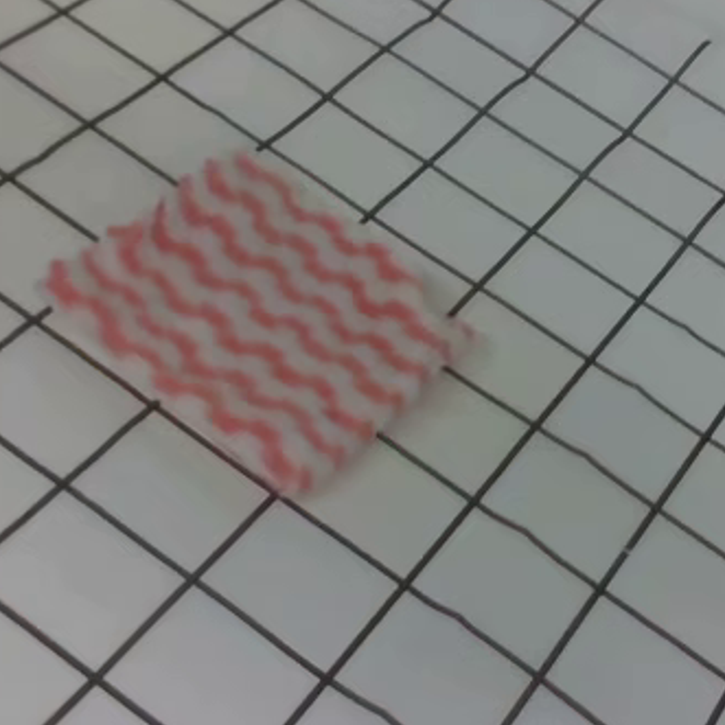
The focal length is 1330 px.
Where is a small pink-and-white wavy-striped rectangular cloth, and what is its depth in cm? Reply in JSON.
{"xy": [259, 316], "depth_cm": 41.9}
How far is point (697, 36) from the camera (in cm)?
55.9
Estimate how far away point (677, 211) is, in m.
0.500
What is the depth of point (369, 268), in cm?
43.8
